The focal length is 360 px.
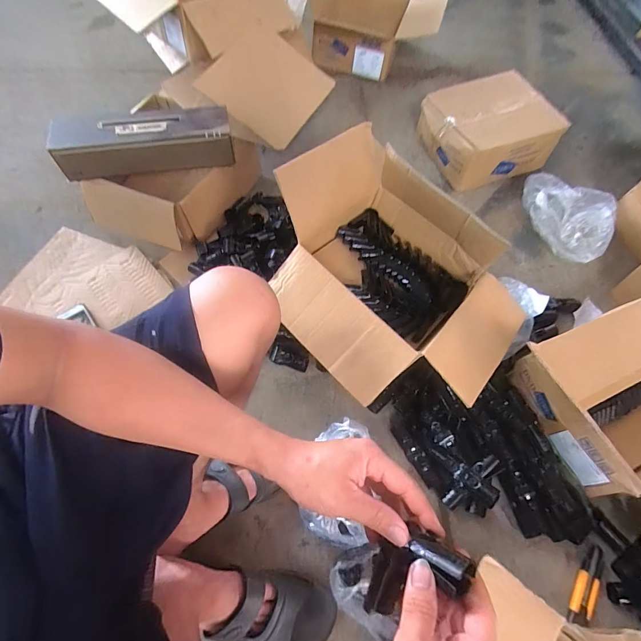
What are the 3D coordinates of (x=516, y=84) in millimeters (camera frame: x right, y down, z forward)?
(614, -741, 1135)

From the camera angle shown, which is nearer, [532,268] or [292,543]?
[292,543]

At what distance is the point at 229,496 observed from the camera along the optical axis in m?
0.615

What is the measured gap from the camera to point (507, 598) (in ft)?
1.696

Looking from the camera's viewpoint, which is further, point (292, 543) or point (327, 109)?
point (327, 109)

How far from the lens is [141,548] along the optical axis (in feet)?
1.302

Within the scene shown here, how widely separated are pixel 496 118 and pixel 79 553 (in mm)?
1336

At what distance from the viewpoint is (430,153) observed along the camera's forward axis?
1.186 meters

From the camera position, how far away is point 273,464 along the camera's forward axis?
34.4 centimetres

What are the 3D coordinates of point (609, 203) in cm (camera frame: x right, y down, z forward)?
(75.3, -30.5, 94.1)

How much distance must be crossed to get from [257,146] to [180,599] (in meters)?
0.986

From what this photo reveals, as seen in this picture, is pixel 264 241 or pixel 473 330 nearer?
pixel 473 330

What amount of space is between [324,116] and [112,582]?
50.01 inches

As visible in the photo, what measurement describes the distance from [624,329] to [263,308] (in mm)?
786

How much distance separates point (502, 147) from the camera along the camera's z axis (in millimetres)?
1013

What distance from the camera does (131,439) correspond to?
368 mm

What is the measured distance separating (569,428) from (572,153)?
1.073 metres

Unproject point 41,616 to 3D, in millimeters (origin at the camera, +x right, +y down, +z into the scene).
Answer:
(-266, 282, 345)

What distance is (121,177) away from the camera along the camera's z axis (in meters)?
0.908

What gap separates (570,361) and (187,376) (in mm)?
706

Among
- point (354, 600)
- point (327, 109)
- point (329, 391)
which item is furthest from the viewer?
point (327, 109)

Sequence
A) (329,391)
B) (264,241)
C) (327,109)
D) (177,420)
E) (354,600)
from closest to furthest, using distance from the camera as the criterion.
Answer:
1. (177,420)
2. (354,600)
3. (329,391)
4. (264,241)
5. (327,109)

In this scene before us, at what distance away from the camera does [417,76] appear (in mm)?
1445
